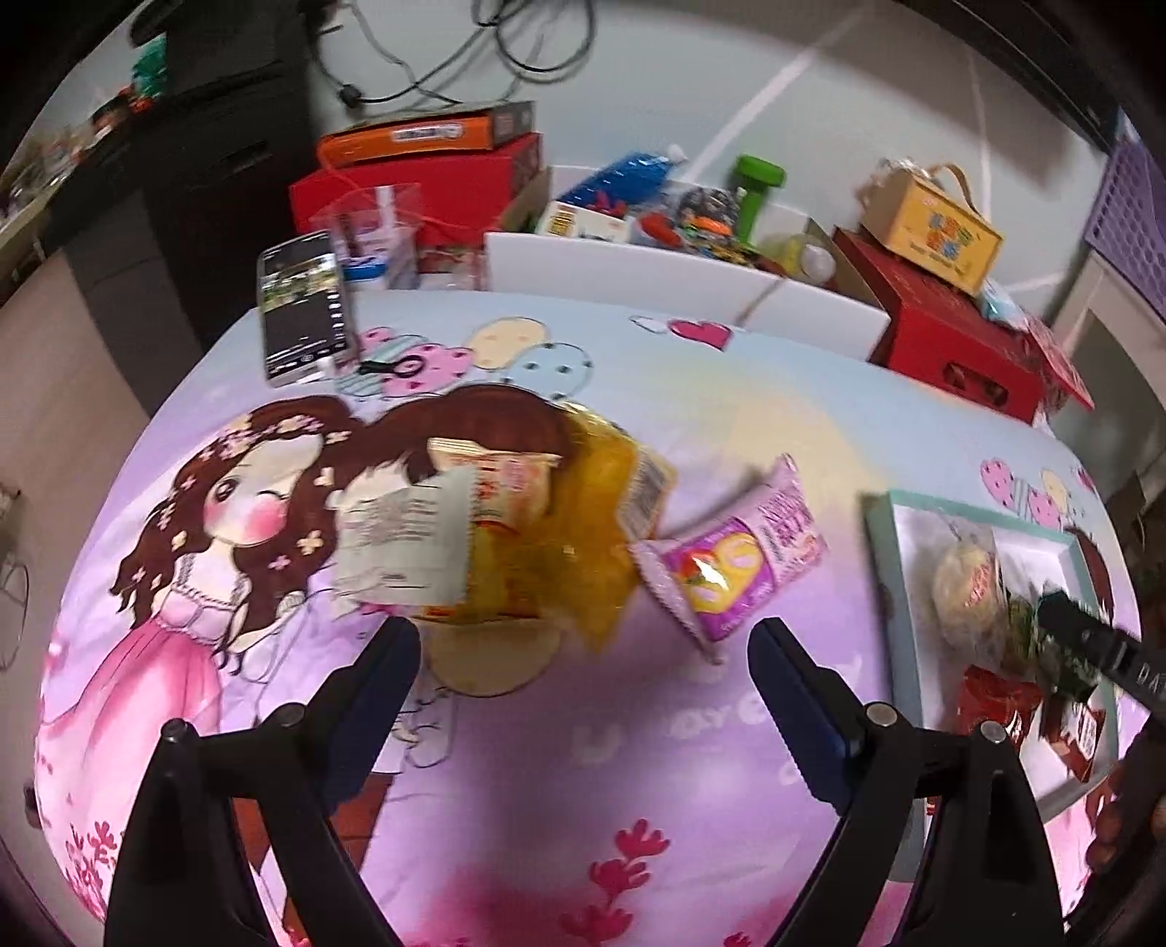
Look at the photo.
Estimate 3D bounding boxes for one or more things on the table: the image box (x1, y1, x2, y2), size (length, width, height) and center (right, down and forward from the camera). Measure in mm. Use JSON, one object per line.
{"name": "yellow snack package", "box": [517, 404, 675, 650], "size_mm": [103, 59, 44], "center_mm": [4, 21, 209]}
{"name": "purple snack package", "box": [630, 455, 827, 648], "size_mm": [100, 54, 39], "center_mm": [76, 40, 205]}

